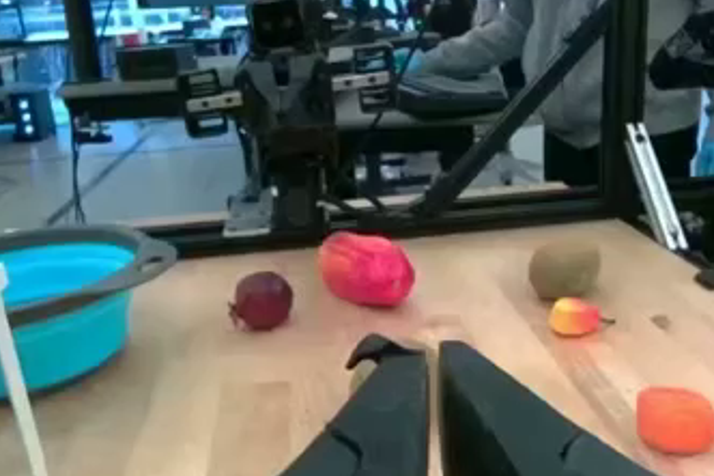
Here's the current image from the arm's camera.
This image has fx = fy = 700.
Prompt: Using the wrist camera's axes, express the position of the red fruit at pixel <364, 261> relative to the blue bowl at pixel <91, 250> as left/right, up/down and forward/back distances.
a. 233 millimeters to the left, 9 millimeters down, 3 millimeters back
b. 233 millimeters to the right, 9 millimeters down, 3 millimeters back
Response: b. 233 millimeters to the right, 9 millimeters down, 3 millimeters back

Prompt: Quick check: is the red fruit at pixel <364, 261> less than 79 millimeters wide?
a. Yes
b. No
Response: a. Yes

